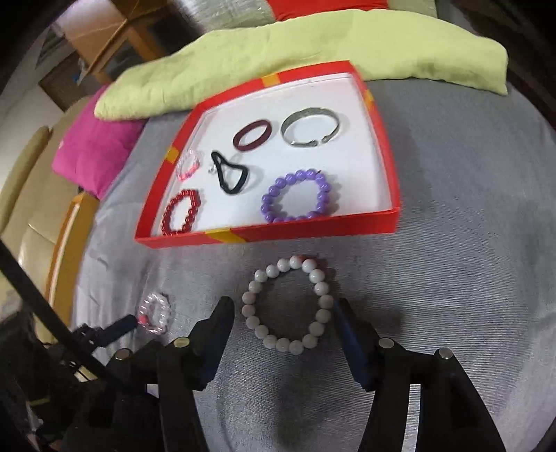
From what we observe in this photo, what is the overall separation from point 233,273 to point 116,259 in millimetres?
233

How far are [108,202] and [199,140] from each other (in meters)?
0.28

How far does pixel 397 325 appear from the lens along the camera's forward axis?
114 millimetres

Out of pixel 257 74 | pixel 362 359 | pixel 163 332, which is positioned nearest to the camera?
pixel 362 359

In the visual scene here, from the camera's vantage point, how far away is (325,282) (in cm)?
14.2

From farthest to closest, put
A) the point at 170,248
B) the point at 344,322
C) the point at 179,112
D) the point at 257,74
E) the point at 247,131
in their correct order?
the point at 179,112 > the point at 257,74 > the point at 247,131 > the point at 170,248 > the point at 344,322

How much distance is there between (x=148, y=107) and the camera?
1.016 ft

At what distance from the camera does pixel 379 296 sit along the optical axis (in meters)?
0.13

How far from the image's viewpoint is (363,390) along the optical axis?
0.345 feet

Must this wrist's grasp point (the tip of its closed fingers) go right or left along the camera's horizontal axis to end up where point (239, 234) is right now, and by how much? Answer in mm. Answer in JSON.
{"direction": "left", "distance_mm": 33}

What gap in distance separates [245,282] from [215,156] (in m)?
0.14

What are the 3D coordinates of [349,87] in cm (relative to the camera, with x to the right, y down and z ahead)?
(9.1, -21.1, 21.8)

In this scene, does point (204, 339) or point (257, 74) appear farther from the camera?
point (257, 74)

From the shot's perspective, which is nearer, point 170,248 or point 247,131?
point 170,248

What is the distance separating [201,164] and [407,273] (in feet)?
0.85

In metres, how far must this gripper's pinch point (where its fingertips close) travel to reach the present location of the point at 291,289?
0.02

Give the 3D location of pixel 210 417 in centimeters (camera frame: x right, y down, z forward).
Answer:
(-6.0, 14.6, 13.0)

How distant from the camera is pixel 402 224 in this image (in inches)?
5.40

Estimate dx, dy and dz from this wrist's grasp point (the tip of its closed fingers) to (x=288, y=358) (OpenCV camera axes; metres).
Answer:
(0.004, 0.040, 0.001)

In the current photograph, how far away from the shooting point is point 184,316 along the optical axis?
17.2cm

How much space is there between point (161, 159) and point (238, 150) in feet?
0.62

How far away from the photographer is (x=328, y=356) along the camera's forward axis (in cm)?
12.2

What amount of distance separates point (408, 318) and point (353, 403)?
0.07 m

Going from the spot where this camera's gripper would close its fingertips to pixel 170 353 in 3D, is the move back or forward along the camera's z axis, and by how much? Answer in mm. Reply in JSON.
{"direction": "back", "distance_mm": 62}

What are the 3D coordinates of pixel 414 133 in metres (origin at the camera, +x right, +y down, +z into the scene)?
(0.134, -0.112, 0.163)

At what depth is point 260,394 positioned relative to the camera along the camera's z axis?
12.6cm

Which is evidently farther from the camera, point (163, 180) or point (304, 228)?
point (163, 180)
